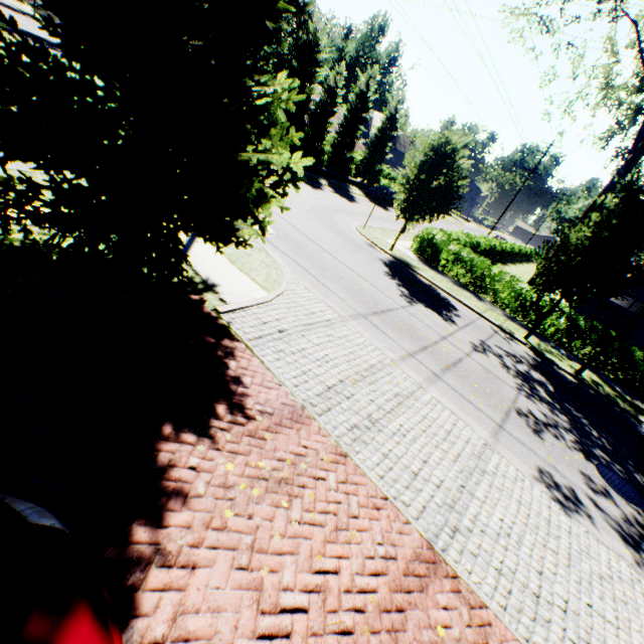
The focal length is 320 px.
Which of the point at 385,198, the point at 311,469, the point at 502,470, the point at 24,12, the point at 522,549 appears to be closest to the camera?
the point at 311,469

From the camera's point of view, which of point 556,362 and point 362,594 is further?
point 556,362

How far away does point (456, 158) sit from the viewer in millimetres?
16062

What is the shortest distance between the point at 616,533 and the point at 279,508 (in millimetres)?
7029

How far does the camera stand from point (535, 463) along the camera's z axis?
23.4 feet

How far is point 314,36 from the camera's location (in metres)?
25.4

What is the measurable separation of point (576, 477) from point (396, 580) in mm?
6077

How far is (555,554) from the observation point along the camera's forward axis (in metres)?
5.19

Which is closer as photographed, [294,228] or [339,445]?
[339,445]

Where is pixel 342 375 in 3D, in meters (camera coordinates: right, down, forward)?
(0.44, 1.14, 6.80)

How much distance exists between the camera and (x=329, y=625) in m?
3.05

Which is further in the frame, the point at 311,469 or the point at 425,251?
the point at 425,251

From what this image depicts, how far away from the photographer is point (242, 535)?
3328 mm

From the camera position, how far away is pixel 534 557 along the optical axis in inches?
196

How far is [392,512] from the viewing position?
466cm

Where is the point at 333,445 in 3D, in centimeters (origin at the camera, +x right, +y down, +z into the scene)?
(19, 200, 523)

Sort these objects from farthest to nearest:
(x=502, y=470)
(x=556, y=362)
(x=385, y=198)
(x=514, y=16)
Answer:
(x=385, y=198) → (x=514, y=16) → (x=556, y=362) → (x=502, y=470)

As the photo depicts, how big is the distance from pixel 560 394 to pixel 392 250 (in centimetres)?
1082

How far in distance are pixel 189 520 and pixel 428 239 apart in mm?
19254

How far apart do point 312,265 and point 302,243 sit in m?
2.09

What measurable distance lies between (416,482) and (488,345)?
862cm

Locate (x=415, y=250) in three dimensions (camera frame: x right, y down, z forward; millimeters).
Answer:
(5718, -4420, 19781)

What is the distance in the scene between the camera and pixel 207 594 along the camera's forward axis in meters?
2.78
